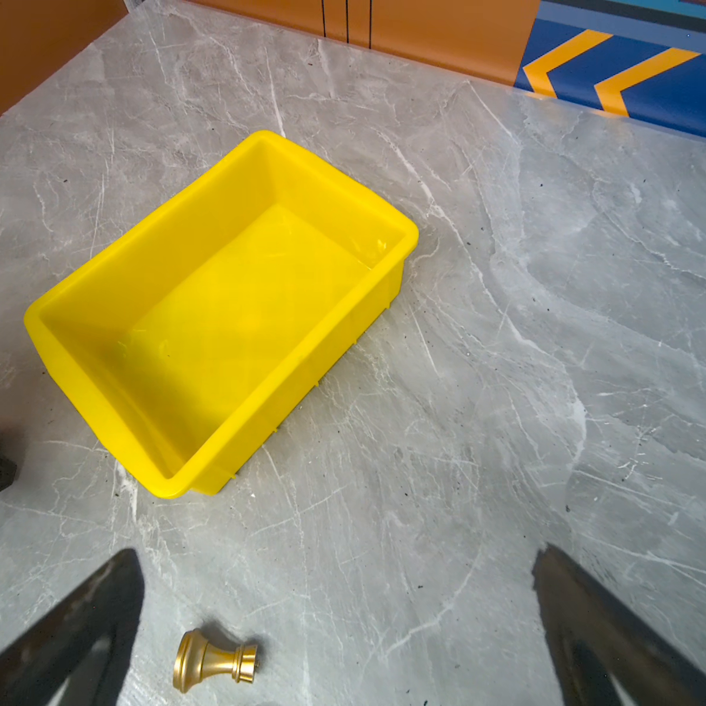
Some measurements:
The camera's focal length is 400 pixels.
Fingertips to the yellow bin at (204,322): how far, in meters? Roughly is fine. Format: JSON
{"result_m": 0.29}
